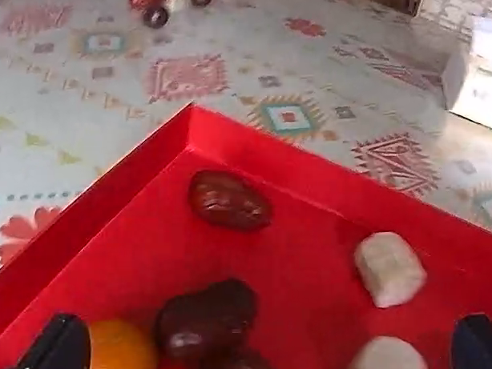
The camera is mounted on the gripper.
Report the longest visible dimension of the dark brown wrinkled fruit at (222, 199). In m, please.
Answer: 0.045
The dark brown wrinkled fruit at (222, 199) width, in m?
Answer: 0.027
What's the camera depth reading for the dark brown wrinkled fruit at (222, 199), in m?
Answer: 0.257
